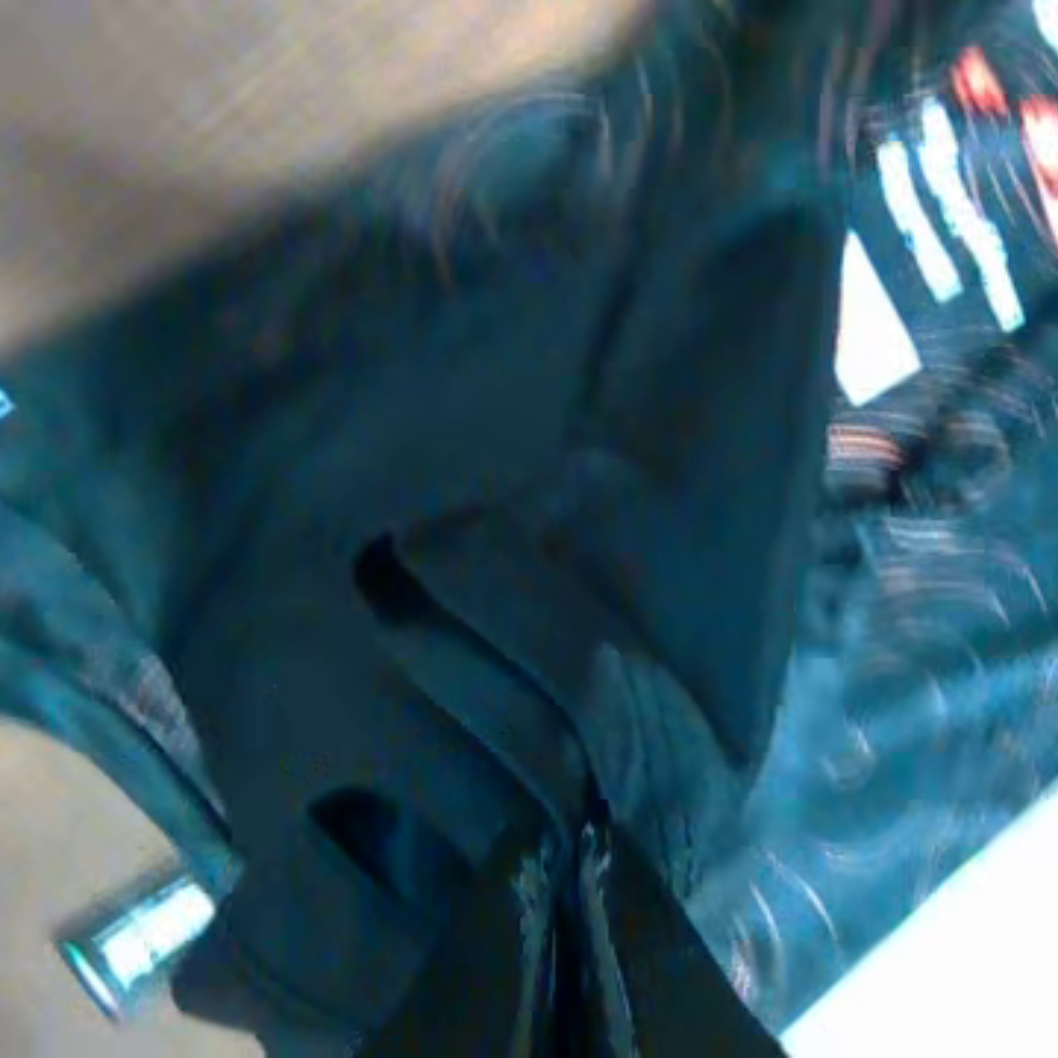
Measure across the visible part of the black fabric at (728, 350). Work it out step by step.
Real span ~ 26.4 cm
Edge pixels: (587, 87), (989, 836)
Apparent span = sqrt((989 - 587)**2 + (836 - 87)**2) = 850 px
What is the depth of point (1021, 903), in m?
0.319
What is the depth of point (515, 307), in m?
0.265
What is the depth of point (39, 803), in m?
0.267
